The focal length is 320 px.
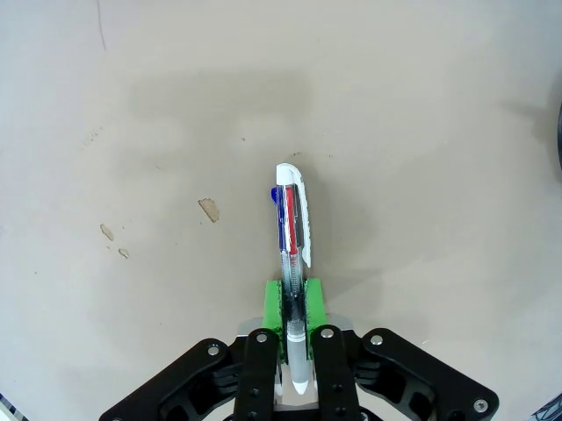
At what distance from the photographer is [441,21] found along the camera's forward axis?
0.380 ft

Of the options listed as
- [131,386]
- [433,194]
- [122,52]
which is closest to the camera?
[122,52]

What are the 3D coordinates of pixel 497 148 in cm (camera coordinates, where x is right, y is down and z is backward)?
(11.2, -3.4, -13.6)

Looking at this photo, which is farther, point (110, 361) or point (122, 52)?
point (110, 361)

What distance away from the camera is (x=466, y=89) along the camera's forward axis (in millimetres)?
126

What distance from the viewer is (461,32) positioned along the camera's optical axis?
0.117 meters

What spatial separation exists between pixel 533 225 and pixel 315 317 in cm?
14.8

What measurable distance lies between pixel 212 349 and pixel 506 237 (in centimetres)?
16.6

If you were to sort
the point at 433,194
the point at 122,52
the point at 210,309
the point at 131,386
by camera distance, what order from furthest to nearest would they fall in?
1. the point at 131,386
2. the point at 210,309
3. the point at 433,194
4. the point at 122,52

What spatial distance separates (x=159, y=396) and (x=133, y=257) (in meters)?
0.094

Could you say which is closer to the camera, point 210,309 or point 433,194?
point 433,194

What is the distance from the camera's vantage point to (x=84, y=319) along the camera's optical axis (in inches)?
6.66

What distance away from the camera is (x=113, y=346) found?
17.6 centimetres

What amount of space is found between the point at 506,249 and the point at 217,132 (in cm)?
17.2

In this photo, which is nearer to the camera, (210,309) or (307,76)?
(307,76)

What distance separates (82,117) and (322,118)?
115 mm

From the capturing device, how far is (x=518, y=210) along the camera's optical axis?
0.147m

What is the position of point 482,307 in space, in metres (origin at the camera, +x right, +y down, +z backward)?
(0.129, 0.059, -0.168)

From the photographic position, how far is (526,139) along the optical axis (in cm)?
13.3

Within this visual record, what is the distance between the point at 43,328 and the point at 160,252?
12.9 centimetres

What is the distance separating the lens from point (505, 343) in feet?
0.594

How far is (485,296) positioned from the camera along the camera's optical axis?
0.542 ft

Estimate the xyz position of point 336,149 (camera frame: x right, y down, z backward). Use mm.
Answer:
(25, -29, -137)
